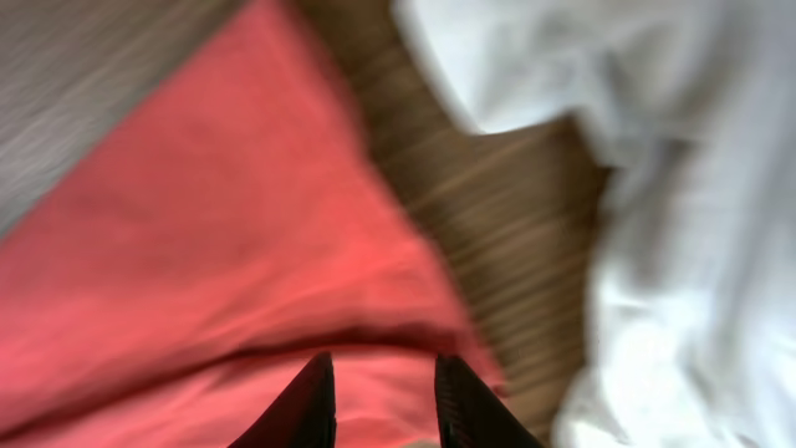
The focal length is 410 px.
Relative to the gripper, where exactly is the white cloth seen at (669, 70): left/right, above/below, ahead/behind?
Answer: It's 0.068 meters right, 0.064 meters up and 0.034 meters forward.
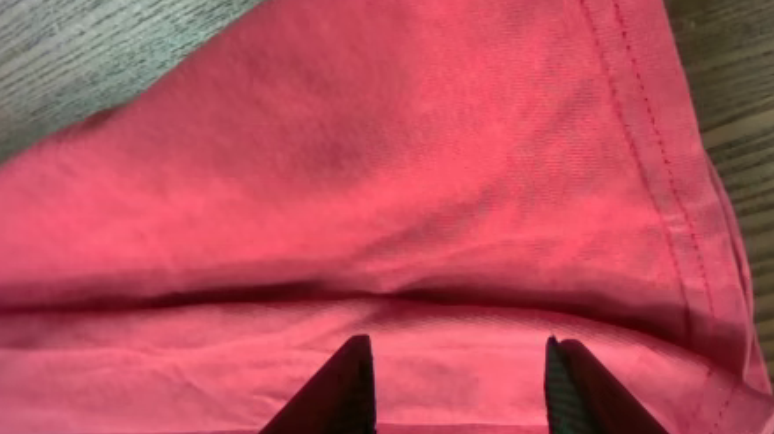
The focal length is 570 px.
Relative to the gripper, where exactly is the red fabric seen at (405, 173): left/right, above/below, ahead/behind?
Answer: It's 0.018 meters left, 0.004 meters up and 0.064 meters forward.
